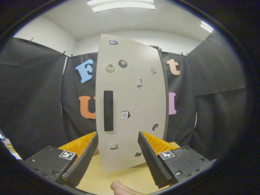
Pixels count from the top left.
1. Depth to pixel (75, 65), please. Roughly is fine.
0.96 m.
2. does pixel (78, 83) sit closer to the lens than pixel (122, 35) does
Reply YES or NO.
YES.
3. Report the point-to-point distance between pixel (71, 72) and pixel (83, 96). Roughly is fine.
0.45 m.
